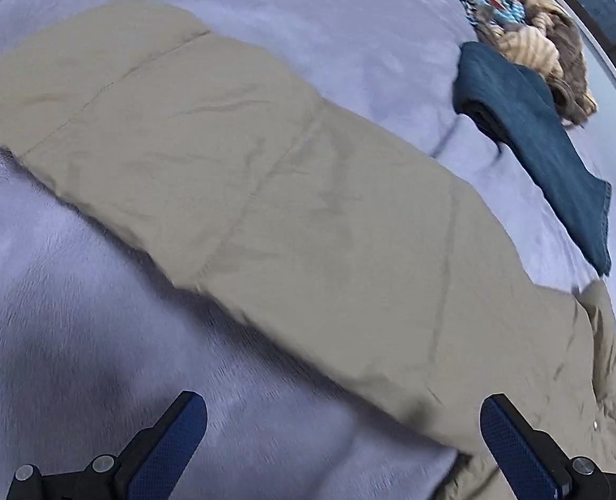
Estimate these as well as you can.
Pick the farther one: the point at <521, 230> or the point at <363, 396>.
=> The point at <521, 230>
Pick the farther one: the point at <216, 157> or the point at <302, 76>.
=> The point at <302, 76>
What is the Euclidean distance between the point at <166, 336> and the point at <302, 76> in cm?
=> 17.4 cm
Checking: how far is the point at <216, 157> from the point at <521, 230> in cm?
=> 28.7 cm
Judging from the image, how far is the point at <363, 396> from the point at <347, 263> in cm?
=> 4.8 cm
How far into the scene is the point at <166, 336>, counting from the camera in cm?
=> 10.7 cm
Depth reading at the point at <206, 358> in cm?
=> 11.0 cm
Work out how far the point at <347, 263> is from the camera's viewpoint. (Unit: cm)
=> 11.9 cm
